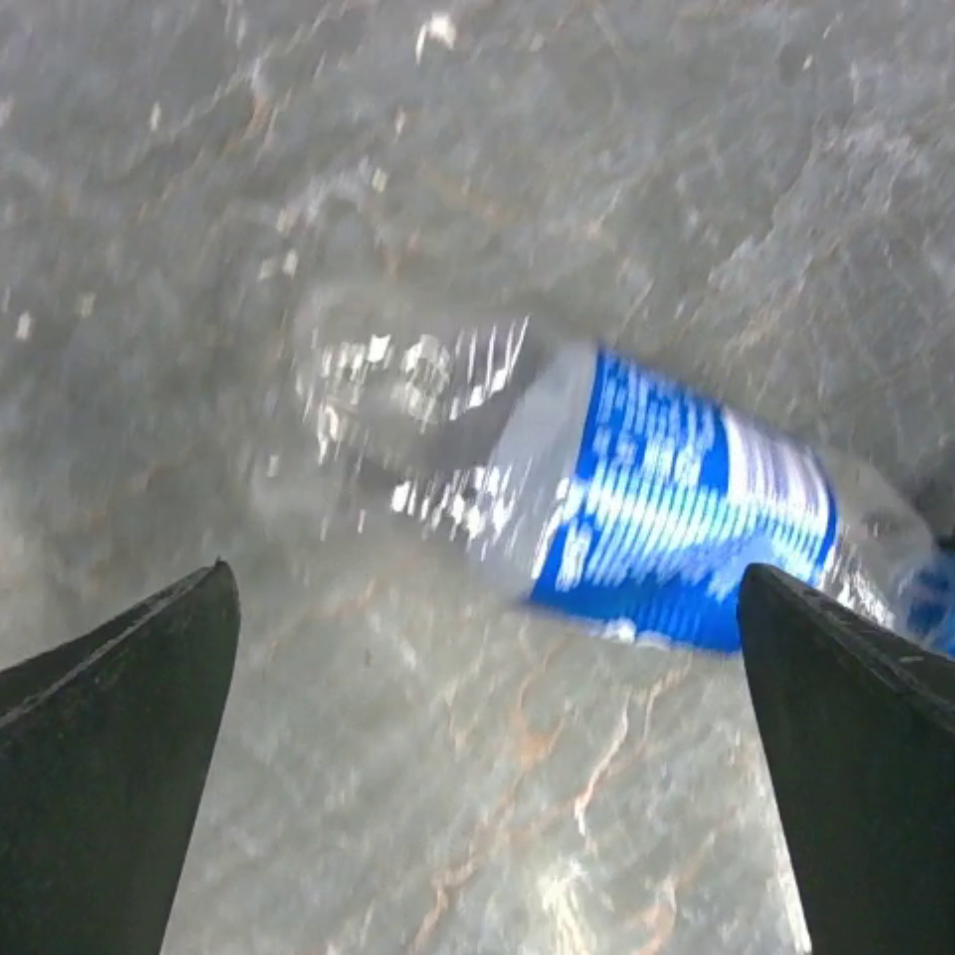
To center on the bottle near (536, 456), the arm must translate right.
